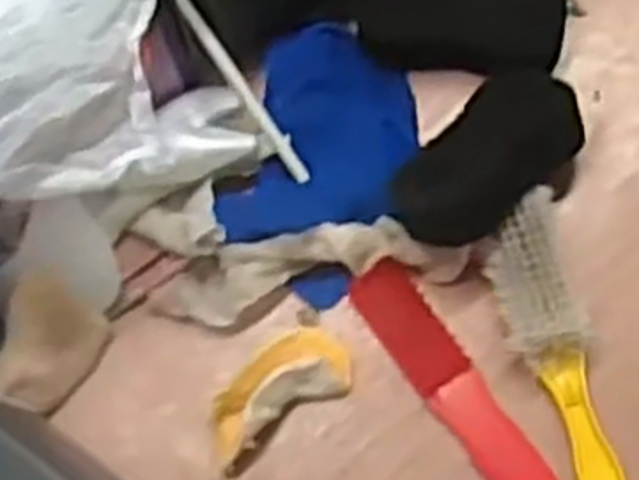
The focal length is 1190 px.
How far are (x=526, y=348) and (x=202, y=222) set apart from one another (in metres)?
0.19

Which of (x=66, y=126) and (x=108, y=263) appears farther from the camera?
(x=108, y=263)

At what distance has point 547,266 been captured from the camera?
65.0cm

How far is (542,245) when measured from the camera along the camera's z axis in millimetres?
654

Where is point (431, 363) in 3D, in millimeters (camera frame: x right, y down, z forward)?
(63, 70, 665)

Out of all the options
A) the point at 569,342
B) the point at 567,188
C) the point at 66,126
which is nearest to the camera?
the point at 66,126

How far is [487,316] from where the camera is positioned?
66.4 centimetres

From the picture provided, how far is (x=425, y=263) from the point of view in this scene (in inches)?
26.53

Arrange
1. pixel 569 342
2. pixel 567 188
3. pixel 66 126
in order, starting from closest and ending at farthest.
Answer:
pixel 66 126 < pixel 569 342 < pixel 567 188

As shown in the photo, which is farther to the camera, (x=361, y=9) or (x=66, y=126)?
(x=361, y=9)

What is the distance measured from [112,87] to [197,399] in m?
0.19

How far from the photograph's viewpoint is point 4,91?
1.849 feet

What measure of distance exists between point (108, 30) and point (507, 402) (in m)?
0.29

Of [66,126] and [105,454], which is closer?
[66,126]

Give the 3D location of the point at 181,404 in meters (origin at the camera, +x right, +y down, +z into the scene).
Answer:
(-0.076, 0.092, 0.670)

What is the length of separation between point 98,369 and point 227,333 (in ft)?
0.24

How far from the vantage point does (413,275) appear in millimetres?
677

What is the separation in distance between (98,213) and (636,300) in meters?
0.31

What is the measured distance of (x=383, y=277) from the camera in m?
0.68

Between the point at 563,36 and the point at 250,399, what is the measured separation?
29.2 centimetres

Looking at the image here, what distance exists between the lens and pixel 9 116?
565mm

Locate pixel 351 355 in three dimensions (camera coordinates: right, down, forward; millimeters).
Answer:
(18, 65, 671)

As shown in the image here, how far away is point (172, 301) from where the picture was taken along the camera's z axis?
26.91 inches
